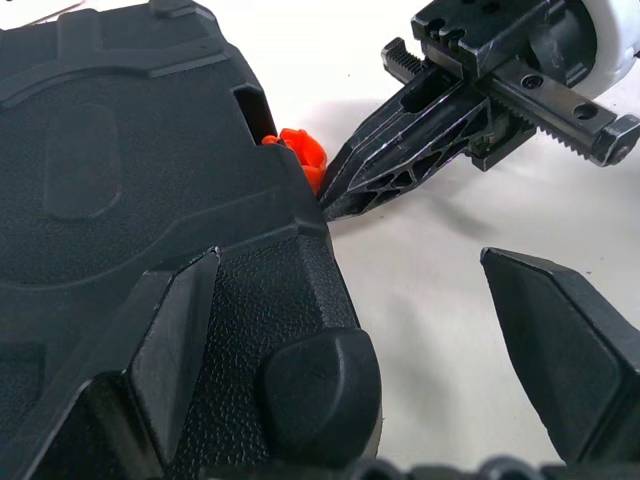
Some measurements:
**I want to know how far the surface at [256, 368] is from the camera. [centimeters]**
about 9 centimeters

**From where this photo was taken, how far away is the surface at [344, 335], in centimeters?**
about 9 centimeters

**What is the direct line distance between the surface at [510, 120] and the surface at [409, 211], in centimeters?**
about 6 centimeters

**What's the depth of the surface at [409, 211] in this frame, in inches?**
about 8 inches

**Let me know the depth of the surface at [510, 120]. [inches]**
about 6 inches

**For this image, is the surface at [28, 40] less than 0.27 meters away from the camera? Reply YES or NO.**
YES

